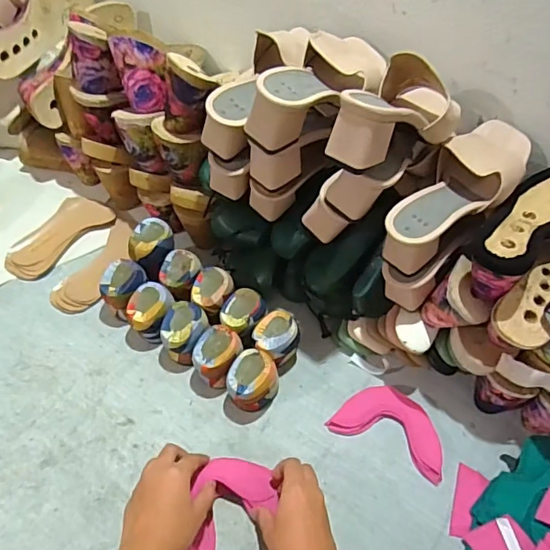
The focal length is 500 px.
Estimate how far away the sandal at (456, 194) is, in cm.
57.9
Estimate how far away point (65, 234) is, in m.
0.733
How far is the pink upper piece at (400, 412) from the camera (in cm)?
62.1
